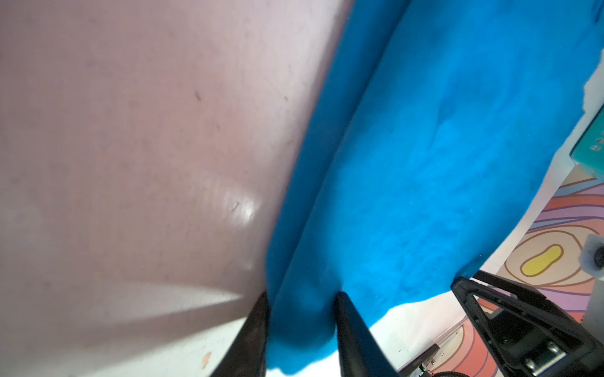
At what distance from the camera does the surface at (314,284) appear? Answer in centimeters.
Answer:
8.8 cm.
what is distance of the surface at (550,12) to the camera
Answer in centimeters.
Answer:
I'd say 7.4 cm.
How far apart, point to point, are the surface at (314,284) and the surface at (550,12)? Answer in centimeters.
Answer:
I'd say 12.7 cm.
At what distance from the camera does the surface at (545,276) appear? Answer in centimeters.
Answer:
It's 49.4 cm away.
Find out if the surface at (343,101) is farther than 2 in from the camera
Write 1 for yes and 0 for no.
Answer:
1
